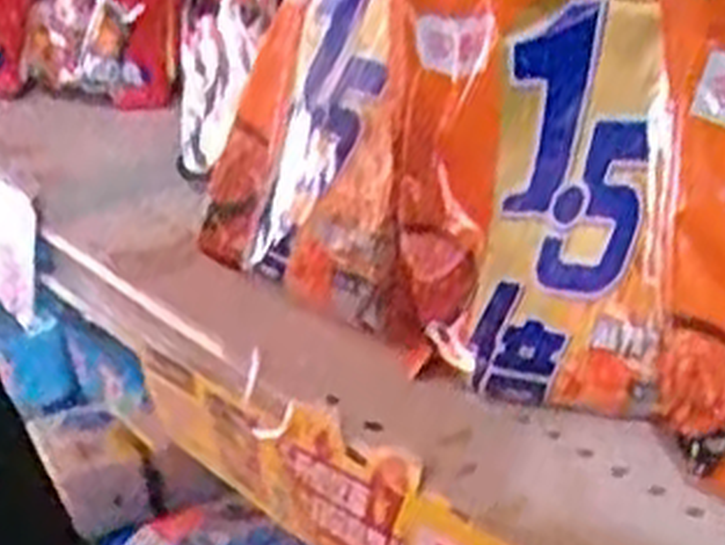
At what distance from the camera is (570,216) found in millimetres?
470

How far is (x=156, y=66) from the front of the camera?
0.951 m

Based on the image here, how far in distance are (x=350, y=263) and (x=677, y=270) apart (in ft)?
0.574

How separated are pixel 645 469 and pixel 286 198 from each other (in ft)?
0.746

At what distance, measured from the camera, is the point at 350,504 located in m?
0.485

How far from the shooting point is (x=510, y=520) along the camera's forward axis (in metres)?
0.422

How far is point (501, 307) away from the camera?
49.2cm

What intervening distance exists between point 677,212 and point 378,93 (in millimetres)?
166

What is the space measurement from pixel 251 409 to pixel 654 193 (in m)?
0.202

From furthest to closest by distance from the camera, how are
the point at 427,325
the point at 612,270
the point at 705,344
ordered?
the point at 427,325
the point at 612,270
the point at 705,344

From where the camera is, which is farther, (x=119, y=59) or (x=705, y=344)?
(x=119, y=59)

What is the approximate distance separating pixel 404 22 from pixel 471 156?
0.065 metres

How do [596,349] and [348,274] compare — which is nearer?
[596,349]

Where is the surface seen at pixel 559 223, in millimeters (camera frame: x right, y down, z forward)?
(70, -17, 470)

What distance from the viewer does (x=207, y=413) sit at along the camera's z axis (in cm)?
59.2

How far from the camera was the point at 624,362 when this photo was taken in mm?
440

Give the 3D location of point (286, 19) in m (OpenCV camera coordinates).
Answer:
(-0.034, -0.116, 0.632)

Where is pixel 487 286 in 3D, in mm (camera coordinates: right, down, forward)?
(47, 5, 497)

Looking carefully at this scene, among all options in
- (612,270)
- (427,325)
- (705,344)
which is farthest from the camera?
(427,325)

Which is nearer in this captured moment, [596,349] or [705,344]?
[705,344]

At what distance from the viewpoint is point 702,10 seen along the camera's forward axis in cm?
42.7

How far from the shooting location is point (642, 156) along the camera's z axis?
436 millimetres

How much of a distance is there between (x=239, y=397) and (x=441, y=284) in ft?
0.352
